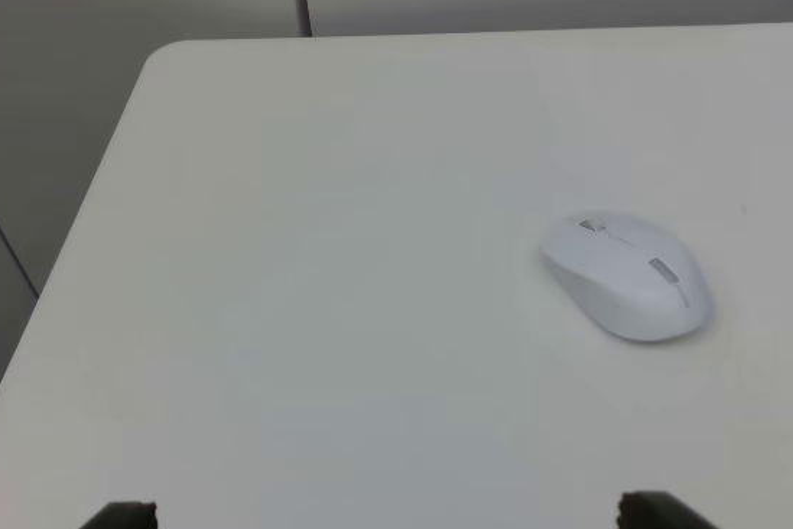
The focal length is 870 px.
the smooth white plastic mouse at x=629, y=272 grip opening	2.5 in.
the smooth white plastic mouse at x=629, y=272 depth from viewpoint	17.7 in.
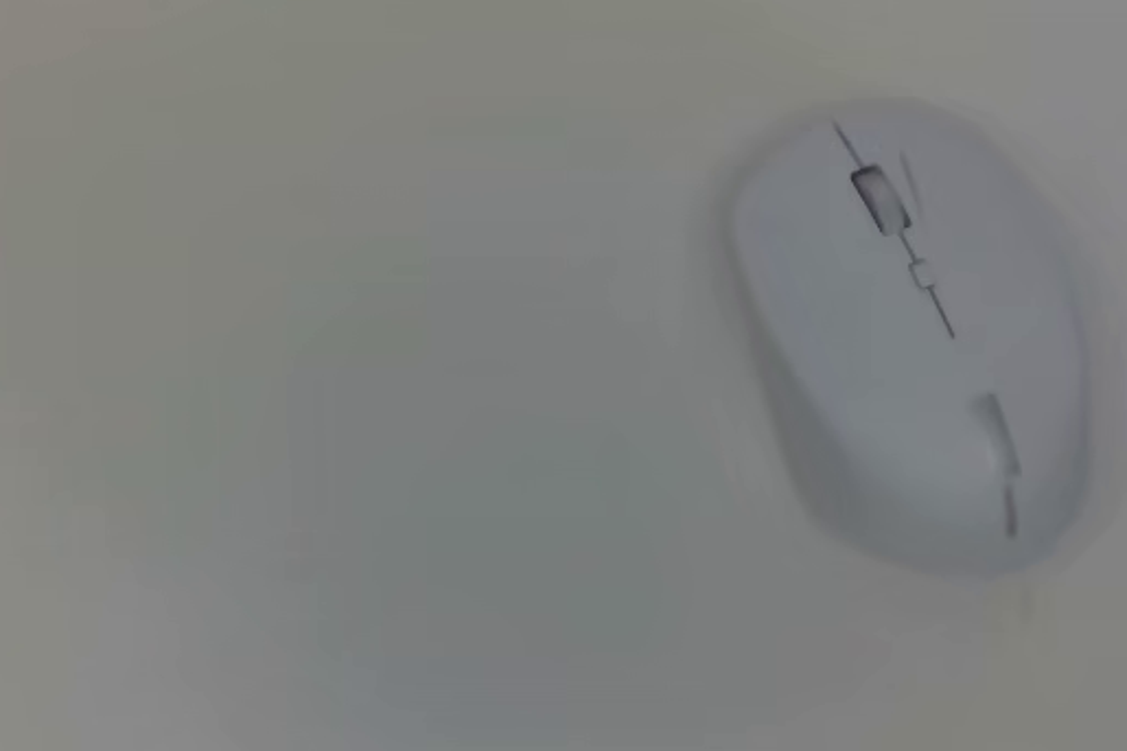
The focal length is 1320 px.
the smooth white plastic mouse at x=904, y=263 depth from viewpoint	10.8 in.
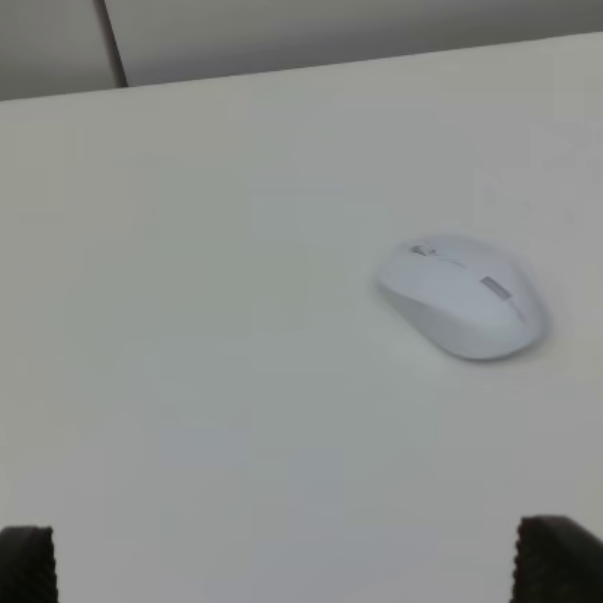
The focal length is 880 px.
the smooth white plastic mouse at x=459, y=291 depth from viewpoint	18.0 in.
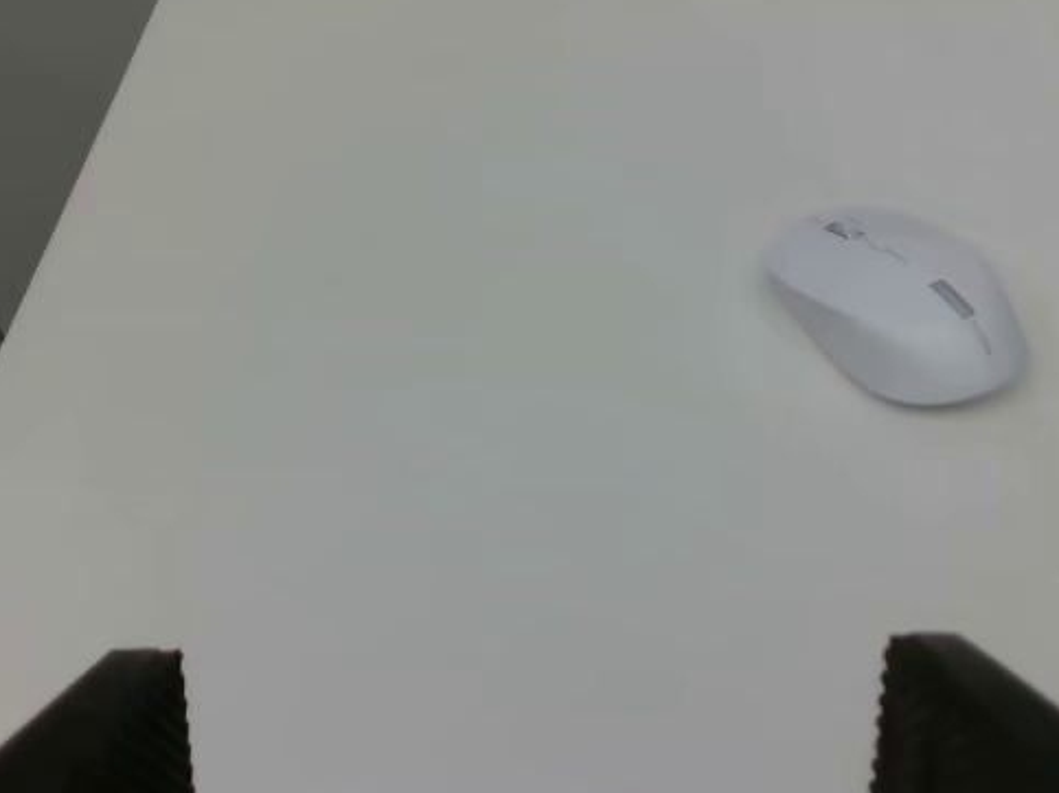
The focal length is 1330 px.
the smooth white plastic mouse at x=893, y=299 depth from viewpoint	17.7 in.
